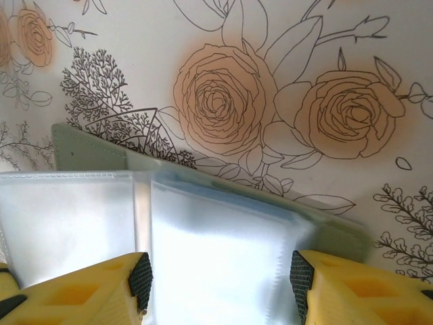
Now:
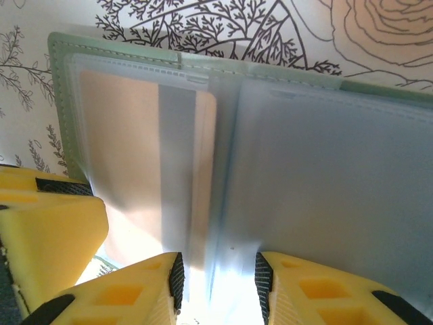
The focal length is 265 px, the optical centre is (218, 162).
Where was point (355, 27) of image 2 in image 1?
[193, 132]
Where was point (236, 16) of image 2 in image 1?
[136, 123]
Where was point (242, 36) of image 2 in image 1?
[141, 134]
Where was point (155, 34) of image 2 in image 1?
[98, 130]
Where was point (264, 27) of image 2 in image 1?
[150, 130]
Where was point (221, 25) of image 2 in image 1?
[130, 127]
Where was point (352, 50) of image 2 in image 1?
[195, 145]
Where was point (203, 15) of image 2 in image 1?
[120, 122]
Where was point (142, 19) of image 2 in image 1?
[90, 121]
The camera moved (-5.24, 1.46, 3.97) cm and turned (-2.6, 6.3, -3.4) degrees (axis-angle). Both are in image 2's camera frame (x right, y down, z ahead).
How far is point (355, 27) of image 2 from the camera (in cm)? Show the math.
Same point in image 1: (193, 132)
Lens distortion: small
With the camera's turn undone = (193, 132) rotated by (2.6, -6.3, 3.4) degrees = (165, 117)
Disparity in x = 165 − 355 = -190 px
Pixels from centre = 165 − 218 = -53 px
Depth = (focal length × move right − pixels from centre × move ahead) ÷ disparity = (265 × (-5.24) − (-53) × 3.97) ÷ (-190) = (-1388.6 − (-210.41)) ÷ (-190) = -1178.19 ÷ (-190) = 6.2 cm
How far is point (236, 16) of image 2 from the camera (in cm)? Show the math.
Same point in image 1: (136, 123)
Lens distortion: small
With the camera's turn undone = (136, 123) rotated by (2.6, -6.3, 3.4) degrees = (105, 103)
Disparity in x = 105 − 236 = -131 px
Pixels from centre = 105 − 218 = -113 px
Depth = (focal length × move right − pixels from centre × move ahead) ÷ disparity = (265 × (-5.24) − (-113) × 3.97) ÷ (-131) = (-1388.6 − (-448.61)) ÷ (-131) = -939.99 ÷ (-131) = 7.2 cm
